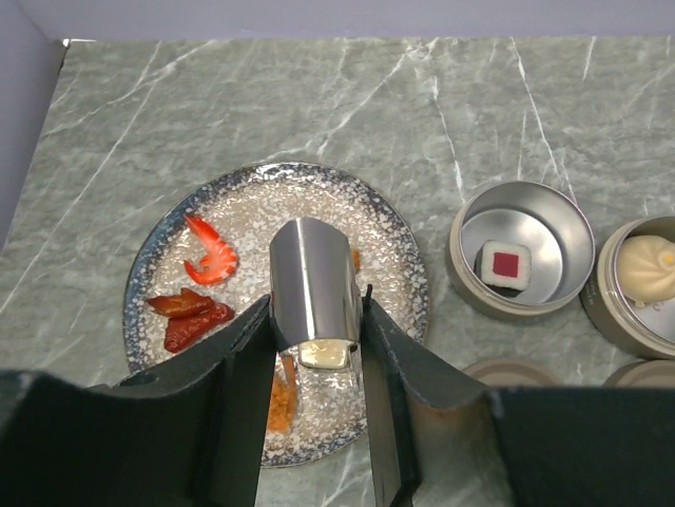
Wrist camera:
<question>Depth-wise, which is further back, the point at <326, 218> or the point at <331, 459>?</question>
<answer>the point at <326, 218></answer>
<question>Distance between the speckled plate at <406, 265> and the point at <424, 115> please
Answer in mm. A rough figure will do. Spell it out.</question>
<answer>one hundred seventy-six millimetres</answer>
<question>Camera distance of the speckled plate at <406, 265>? Answer in mm. A rough figure will do. Spell it out.</question>
<answer>three hundred seventy-five millimetres</answer>
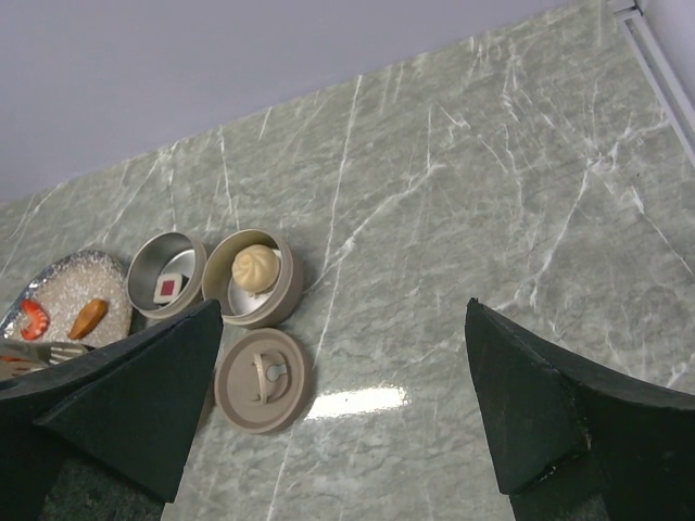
<question>Depth-wise, which is further back, the point at <13, 303> or the point at <376, 290>?</question>
<answer>the point at <13, 303></answer>
<question>Distance between the point at <639, 338> and the point at <565, 48> please
Answer in mm. A rough figure will do. Spell it out.</question>
<answer>three hundred sixty-two millimetres</answer>
<question>Camera distance of the point at <639, 338>? Answer in mm. A rough figure will do. Spell it out.</question>
<answer>three hundred eighty-one millimetres</answer>
